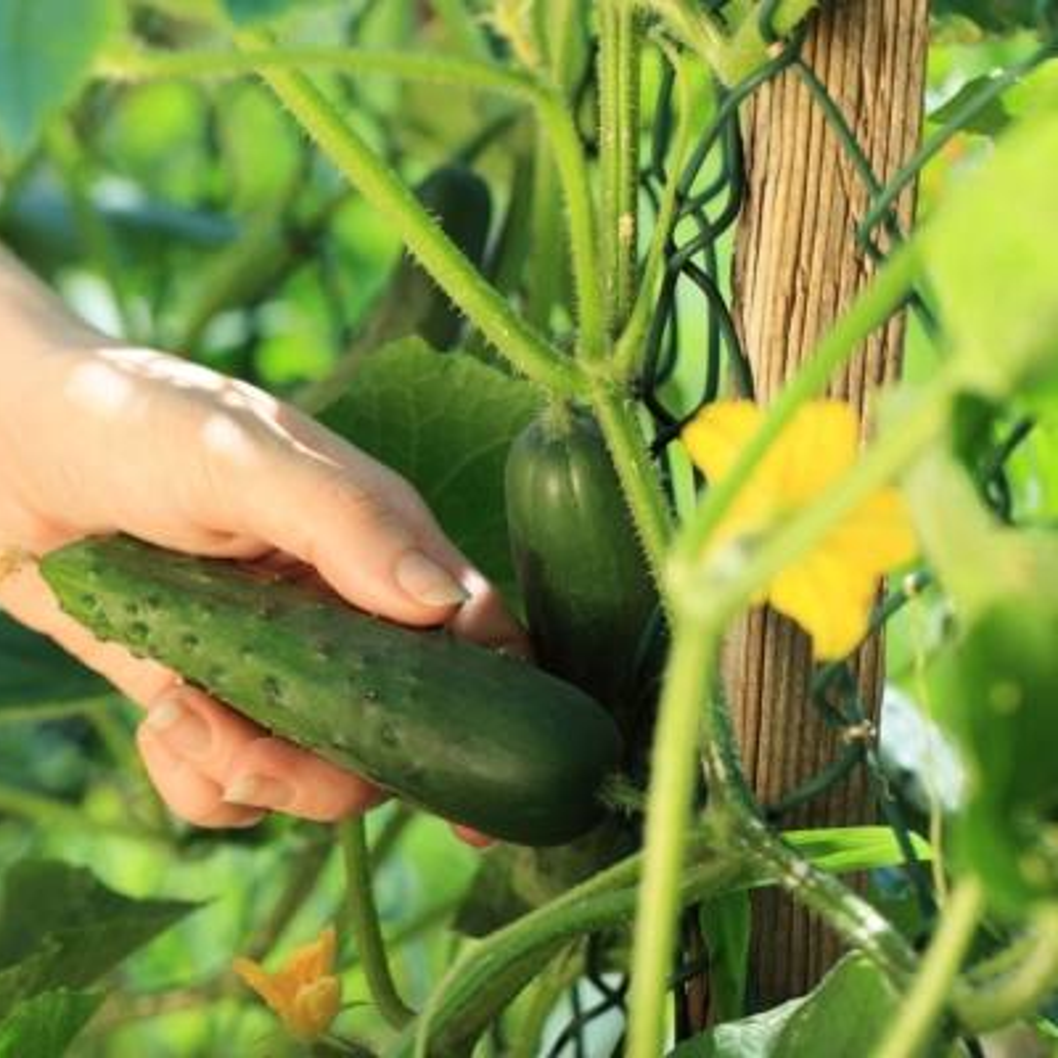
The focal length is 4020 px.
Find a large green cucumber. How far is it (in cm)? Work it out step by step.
Pixel: (358, 686)
Opposite edges: (46, 559), (596, 786)
Size in the image = sqrt((596 - 46)**2 + (786 - 559)**2) = 595 px
True size ~ 12.5 cm
Distance from the camera = focal length * true size / size in the image = 4020 * 12.5 / 595 = 84.5 cm
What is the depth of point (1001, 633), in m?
0.607
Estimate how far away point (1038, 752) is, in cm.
61.2
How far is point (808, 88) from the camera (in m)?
0.815
